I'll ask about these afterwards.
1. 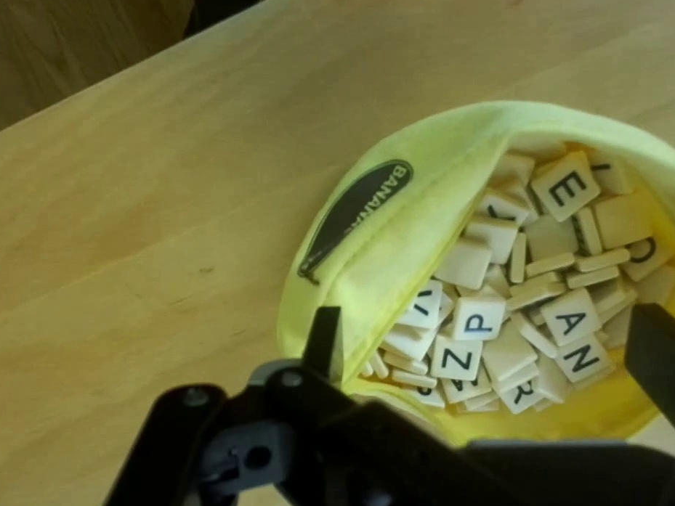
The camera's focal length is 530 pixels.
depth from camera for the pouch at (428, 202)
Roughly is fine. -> The camera is 166mm from the pouch at (428, 202).
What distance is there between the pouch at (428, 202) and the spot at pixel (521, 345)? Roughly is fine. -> About 78mm apart.
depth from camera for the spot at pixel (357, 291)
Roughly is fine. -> Around 172mm.
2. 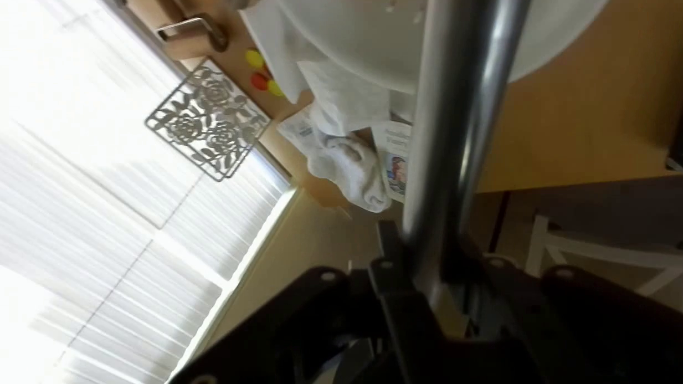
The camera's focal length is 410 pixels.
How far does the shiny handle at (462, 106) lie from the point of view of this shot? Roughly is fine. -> It's roughly 100mm from the lens.
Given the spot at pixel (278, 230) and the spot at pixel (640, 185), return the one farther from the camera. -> My answer is the spot at pixel (278, 230).
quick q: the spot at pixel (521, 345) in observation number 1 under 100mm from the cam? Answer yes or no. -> no
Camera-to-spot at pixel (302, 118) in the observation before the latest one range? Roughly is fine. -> Roughly 203mm from the viewpoint.
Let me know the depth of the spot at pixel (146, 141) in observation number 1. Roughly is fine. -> Depth: 211mm.
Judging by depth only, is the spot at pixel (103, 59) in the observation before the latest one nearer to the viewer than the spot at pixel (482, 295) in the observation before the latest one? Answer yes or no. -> no
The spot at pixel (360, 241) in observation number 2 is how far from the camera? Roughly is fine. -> Somewhere near 1041mm.
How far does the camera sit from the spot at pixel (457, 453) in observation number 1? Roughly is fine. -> Around 85mm.
